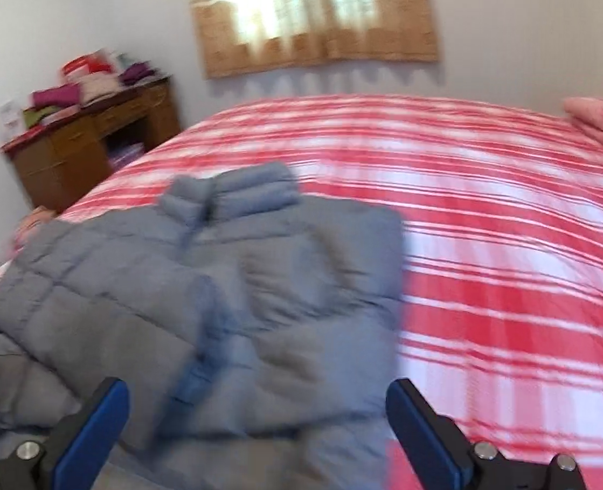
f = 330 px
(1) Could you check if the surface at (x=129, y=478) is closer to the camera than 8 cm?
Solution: no
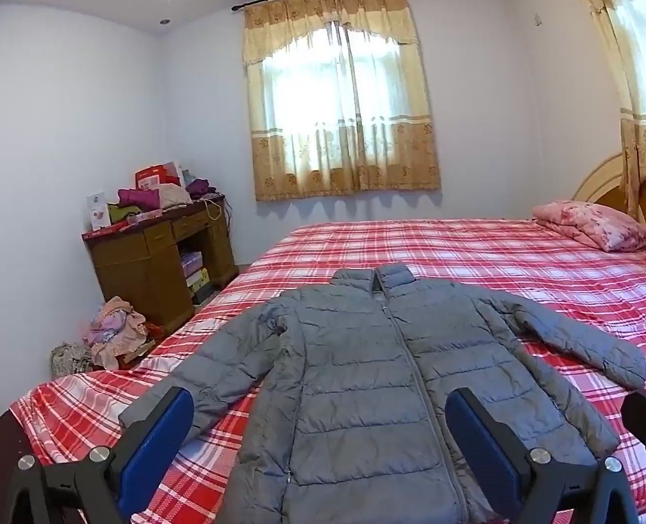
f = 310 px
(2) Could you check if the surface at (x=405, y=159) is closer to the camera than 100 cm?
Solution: no
